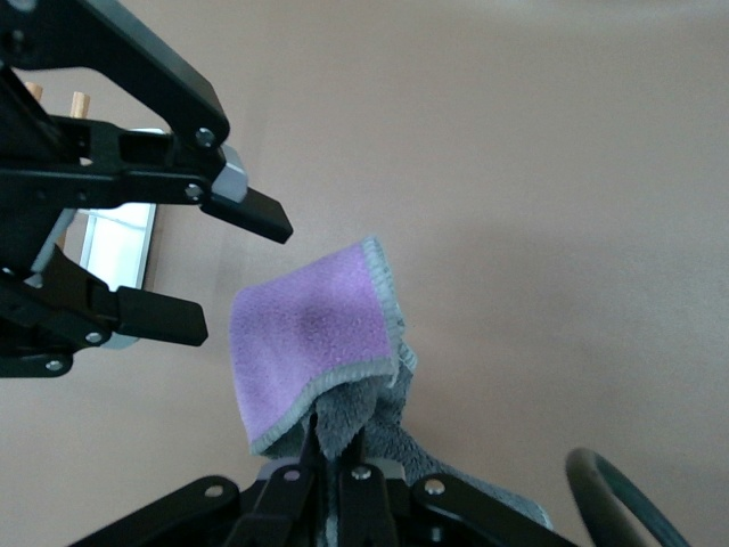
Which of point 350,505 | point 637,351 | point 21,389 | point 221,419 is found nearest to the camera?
point 350,505

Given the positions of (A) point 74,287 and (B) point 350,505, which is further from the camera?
(A) point 74,287

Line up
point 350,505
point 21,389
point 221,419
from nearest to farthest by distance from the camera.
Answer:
point 350,505, point 221,419, point 21,389

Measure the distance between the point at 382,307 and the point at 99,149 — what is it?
0.12m

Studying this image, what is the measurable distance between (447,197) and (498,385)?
18.0 centimetres

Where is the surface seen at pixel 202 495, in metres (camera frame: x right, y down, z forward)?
(-0.040, 0.054, 0.107)

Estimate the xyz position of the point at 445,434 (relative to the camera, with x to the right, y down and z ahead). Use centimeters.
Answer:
(7.2, 14.6, 40.1)

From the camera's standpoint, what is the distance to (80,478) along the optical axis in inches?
21.34

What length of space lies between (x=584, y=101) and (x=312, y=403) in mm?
385

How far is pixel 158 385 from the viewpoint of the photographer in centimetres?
51.7

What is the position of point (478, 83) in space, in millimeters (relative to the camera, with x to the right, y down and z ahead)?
(108, -186, 426)

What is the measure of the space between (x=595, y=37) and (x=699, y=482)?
1.251 feet

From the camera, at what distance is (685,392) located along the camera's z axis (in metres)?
0.34

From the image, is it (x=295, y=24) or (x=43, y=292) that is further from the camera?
(x=295, y=24)

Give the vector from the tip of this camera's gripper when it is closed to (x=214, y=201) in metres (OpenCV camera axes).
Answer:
(-0.055, -0.092, 0.027)

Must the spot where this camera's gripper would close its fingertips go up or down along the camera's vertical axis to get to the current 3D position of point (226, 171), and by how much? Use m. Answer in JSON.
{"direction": "up", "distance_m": 0.103}

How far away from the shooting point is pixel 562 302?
1.248 ft

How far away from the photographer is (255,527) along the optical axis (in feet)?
0.29

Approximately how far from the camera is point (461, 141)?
42.6cm

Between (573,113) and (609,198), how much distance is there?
0.279 feet

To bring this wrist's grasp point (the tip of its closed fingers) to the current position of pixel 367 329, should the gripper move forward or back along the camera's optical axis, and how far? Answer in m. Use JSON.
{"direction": "back", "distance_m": 0.023}

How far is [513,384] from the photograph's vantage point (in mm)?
387

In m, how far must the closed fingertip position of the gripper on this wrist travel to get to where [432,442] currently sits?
0.27

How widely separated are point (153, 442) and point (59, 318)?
37.9 centimetres

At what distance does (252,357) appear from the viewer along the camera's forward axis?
0.15 meters

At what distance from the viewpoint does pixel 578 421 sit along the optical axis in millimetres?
366

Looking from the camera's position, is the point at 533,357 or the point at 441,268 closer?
the point at 533,357
